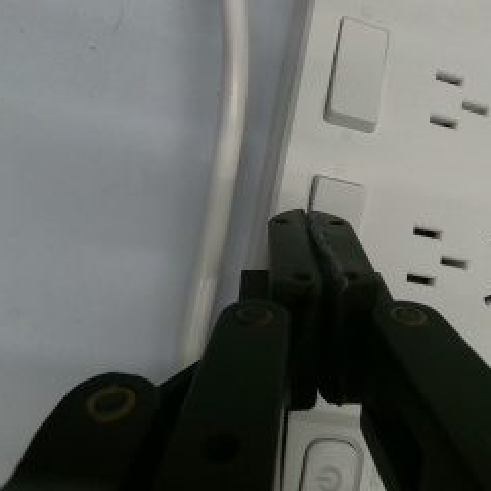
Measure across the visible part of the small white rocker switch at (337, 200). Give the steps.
Real size ≈ 1.4 cm
Endpoints: (309, 194), (363, 207)
Apparent size = √((363 − 309)² + (207 − 194)²) = 56 px
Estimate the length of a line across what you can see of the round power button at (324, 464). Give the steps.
Real size ≈ 1.4 cm
Endpoints: (303, 464), (361, 464)
Apparent size = 361 − 303 = 58 px
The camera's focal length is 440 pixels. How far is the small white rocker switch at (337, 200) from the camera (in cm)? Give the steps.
Depth = focal length × real size / apparent size = 440 × 1.4 / 56 = 11.0 cm
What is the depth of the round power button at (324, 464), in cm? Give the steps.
Depth = focal length × real size / apparent size = 440 × 1.4 / 58 = 10.6 cm
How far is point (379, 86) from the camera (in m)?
0.117
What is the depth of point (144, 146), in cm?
12.9
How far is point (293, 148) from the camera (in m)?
0.112
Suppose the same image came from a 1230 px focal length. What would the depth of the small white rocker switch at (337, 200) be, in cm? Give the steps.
Depth = focal length × real size / apparent size = 1230 × 1.4 / 56 = 30.8 cm
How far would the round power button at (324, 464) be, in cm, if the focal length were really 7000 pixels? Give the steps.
Depth = focal length × real size / apparent size = 7000 × 1.4 / 58 = 169.0 cm
